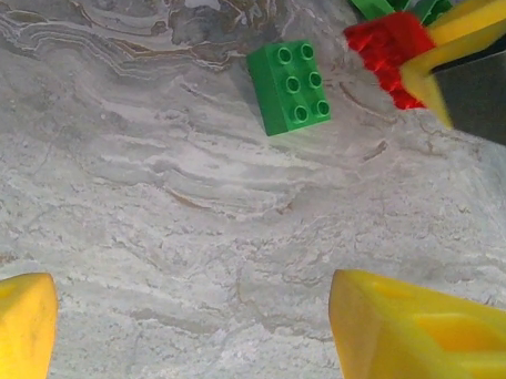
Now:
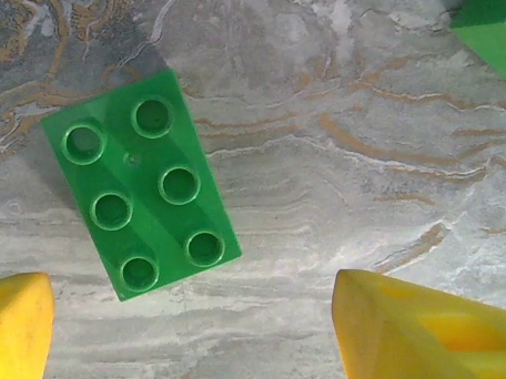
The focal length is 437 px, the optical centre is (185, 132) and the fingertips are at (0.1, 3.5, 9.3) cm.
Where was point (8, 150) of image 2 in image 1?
[223, 69]
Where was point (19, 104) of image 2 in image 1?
[230, 49]
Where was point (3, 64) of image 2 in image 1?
[225, 31]
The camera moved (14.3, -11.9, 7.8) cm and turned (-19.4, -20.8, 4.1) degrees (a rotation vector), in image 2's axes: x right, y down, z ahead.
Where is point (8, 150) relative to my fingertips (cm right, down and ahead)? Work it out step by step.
In image 1: (223, 69)
Lens distortion: small
Corrected for the turn = (223, 69) rotated by (19.4, 20.8, -4.1) degrees = (402, -126)
Parallax in x = 402 − 8 = 394 px
Pixels from centre = 402 − 185 = 217 px
Depth = (focal length × move right − pixels from centre × move ahead) / parallax = (437 × 14.3 − 217 × 7.8) / 394 = (6249.1 − 1692.6) / 394 = 4556.5 / 394 = 11.6 cm
Right of the camera = (x − centre x) × depth / focal length = (8 − 185) × 11.6 / 437 = -4.7 cm
Down from the camera = (y − centre y) × depth / focal length = (150 − 132) × 11.6 / 437 = 0.5 cm
Offset = (right, down, depth) − fingertips = (-4.7, 0.5, 11.6) − (0.1, 3.5, 9.3) = (-4.8, -3.0, 2.3) cm
Between the fingers? no
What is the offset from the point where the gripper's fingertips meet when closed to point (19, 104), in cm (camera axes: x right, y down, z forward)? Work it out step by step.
In image 1: (230, 49)
Lens distortion: small
Corrected for the turn = (230, 49) rotated by (19.4, 20.8, -4.1) degrees = (413, -156)
Parallax in x = 413 − 19 = 394 px
Pixels from centre = 413 − 185 = 228 px
Depth = (focal length × move right − pixels from centre × move ahead) / parallax = (437 × 14.3 − 228 × 7.8) / 394 = (6249.1 − 1778.4) / 394 = 4470.7 / 394 = 11.3 cm
Right of the camera = (x − centre x) × depth / focal length = (19 − 185) × 11.3 / 437 = -4.3 cm
Down from the camera = (y − centre y) × depth / focal length = (104 − 132) × 11.3 / 437 = -0.7 cm
Offset = (right, down, depth) − fingertips = (-4.3, -0.7, 11.3) − (0.1, 3.5, 9.3) = (-4.4, -4.2, 2.0) cm
Between the fingers? no
